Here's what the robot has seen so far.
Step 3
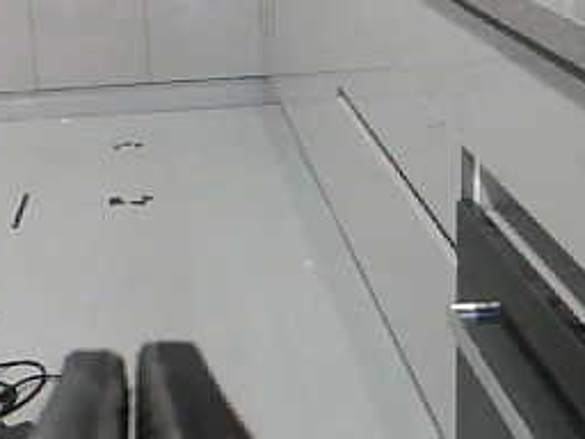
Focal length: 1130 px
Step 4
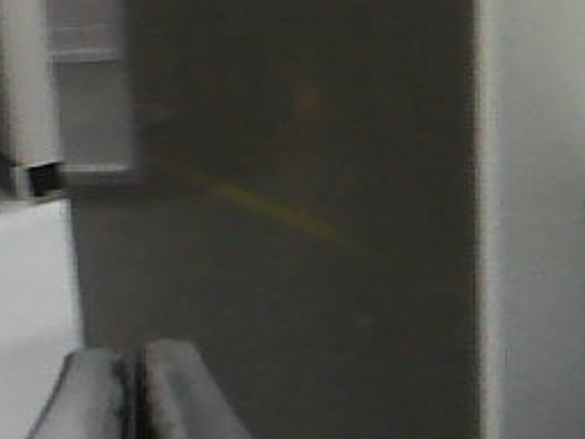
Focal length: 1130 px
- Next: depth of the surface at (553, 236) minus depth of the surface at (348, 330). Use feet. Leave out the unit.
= 1.3
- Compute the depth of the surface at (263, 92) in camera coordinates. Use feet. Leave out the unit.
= 3.9
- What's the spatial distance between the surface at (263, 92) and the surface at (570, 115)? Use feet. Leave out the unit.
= 1.5
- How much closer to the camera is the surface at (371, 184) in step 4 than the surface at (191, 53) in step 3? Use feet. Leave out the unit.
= 9.3
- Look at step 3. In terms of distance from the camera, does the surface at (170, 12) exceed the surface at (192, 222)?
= Yes
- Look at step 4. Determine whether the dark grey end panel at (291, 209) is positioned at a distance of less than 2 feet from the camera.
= No
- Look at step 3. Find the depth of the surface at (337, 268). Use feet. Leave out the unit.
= 8.7
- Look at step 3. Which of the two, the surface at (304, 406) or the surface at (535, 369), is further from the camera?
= surface at (304, 406)
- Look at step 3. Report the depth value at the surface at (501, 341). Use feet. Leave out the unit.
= 4.6
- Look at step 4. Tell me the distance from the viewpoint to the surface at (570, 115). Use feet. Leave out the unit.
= 4.9
